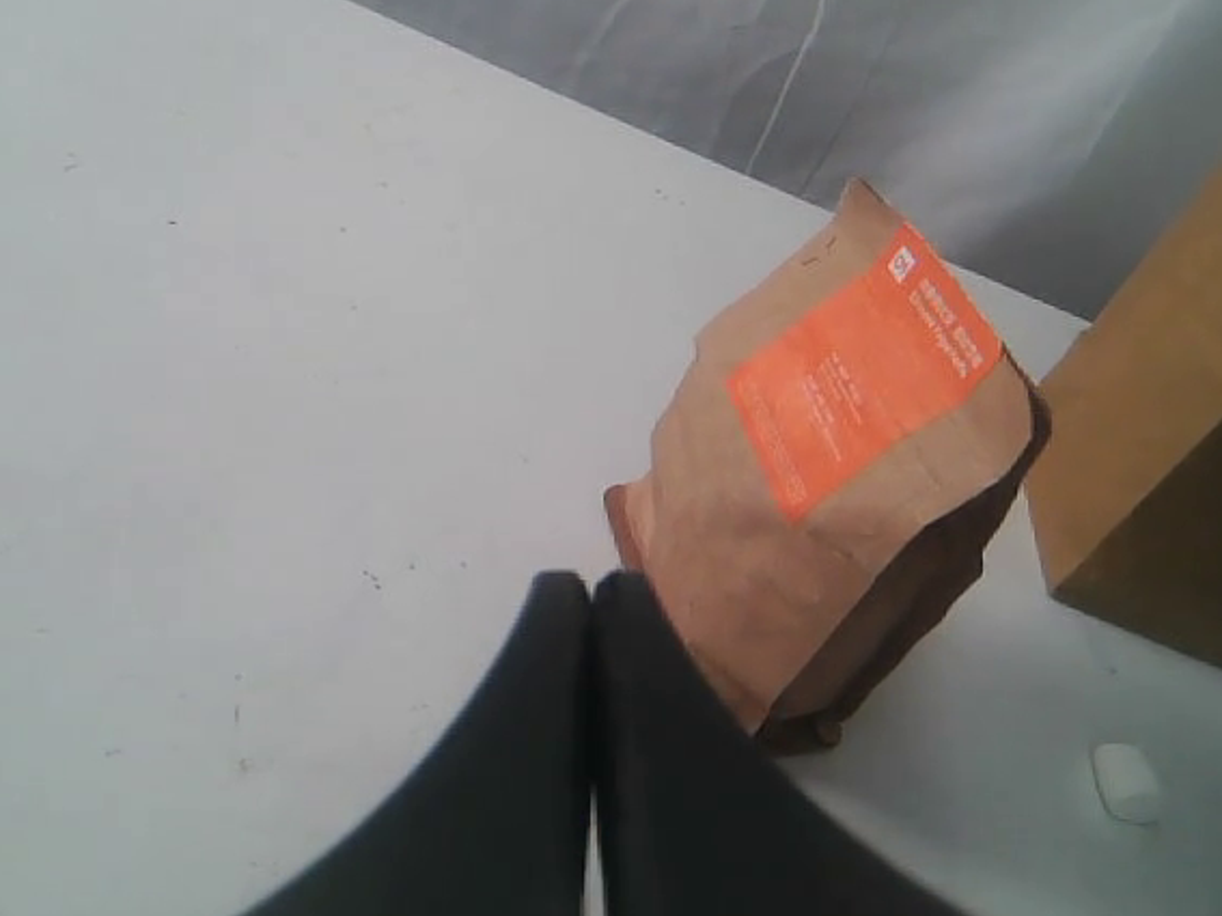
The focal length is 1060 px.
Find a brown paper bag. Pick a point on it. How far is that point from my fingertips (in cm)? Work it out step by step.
Where the fingertips would meet: at (593, 647), depth ≈ 12.0 cm
Brown paper bag: at (850, 434), depth ≈ 33.5 cm
Forward = object depth − fingertip depth = 33.5 − 12.0 = 21.5 cm
Right of the fingertips ≈ 8.4 cm
Down from the fingertips ≈ -1.0 cm
Total distance = √(forward² + right² + down²) = √(21.5² + 8.4² + (-1.0)²) = 23.1 cm
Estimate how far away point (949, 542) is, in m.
0.322
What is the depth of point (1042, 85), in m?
0.777
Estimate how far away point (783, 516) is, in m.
0.345
